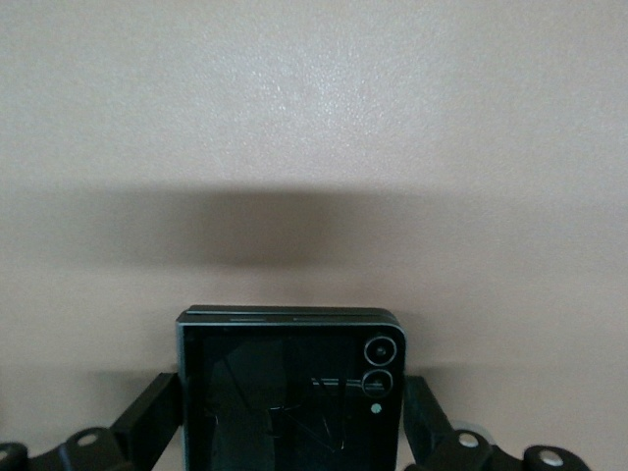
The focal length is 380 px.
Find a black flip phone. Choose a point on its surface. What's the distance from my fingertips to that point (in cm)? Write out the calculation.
Where the fingertips would meet: pixel (293, 383), depth ≈ 16.4 cm
Black flip phone: pixel (292, 388), depth ≈ 13.6 cm
Ahead = object depth − fingertip depth = 13.6 − 16.4 = -2.8 cm
Right of the fingertips ≈ 0.2 cm
Down from the fingertips ≈ -0.9 cm
Distance = √(ahead² + right² + down²) = √((-2.8)² + 0.2² + (-0.9)²) = 2.9 cm
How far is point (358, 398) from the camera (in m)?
0.138
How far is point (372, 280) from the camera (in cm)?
14.9
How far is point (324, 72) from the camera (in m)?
0.133
